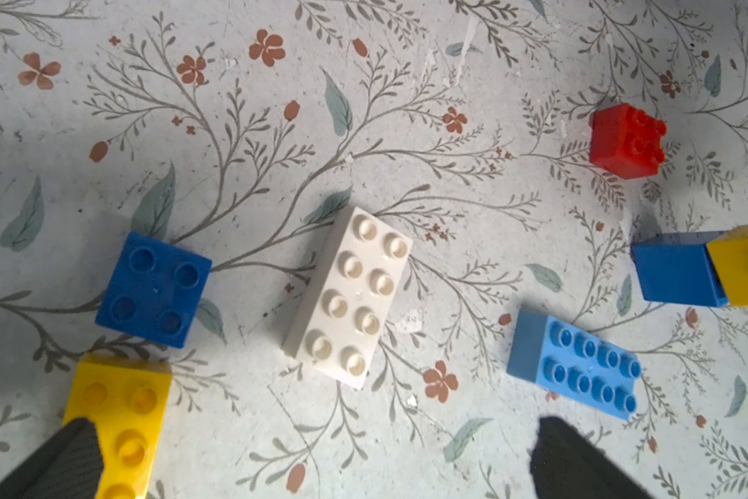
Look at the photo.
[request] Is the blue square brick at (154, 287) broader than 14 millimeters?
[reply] Yes
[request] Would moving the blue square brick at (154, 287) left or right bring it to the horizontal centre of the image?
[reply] Right
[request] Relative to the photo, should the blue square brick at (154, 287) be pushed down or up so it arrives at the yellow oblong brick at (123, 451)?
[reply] Down
